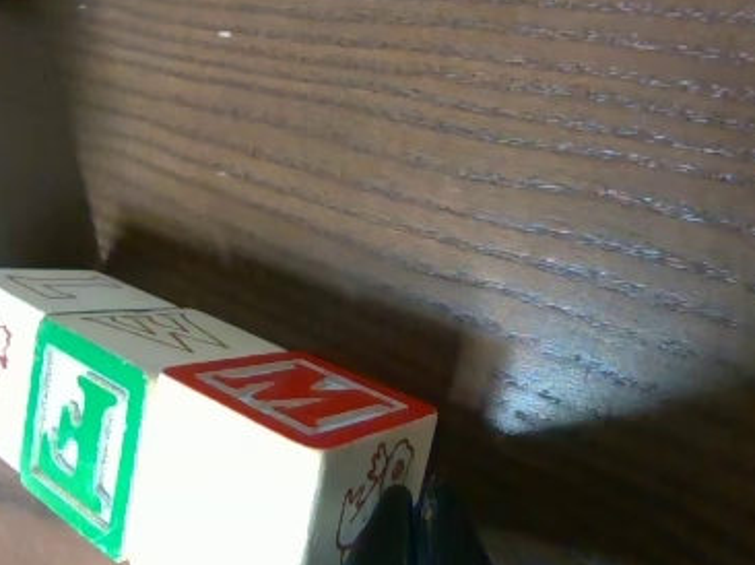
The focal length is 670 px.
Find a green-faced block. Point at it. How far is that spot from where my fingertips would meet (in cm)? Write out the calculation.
Where the fingertips would meet: at (399, 540), depth: about 9.5 cm
Green-faced block: at (87, 386), depth: about 10.0 cm
Ahead = object depth - fingertip depth = 10.0 - 9.5 = 0.5 cm
Right of the fingertips: about -4.7 cm
Down from the fingertips: about -2.1 cm
Distance = sqrt(ahead^2 + right^2 + down^2) = sqrt(0.5^2 + (-4.7)^2 + (-2.1)^2) = 5.2 cm
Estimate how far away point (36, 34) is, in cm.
16.2
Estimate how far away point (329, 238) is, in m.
0.112
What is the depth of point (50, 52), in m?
0.159
